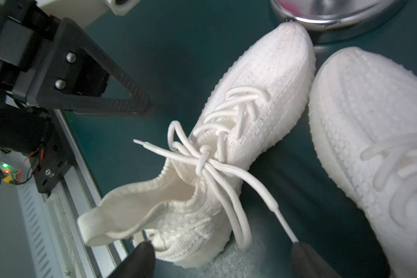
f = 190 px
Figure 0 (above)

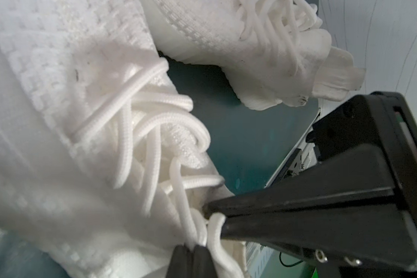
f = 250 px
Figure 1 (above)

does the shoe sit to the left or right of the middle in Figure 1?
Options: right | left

left

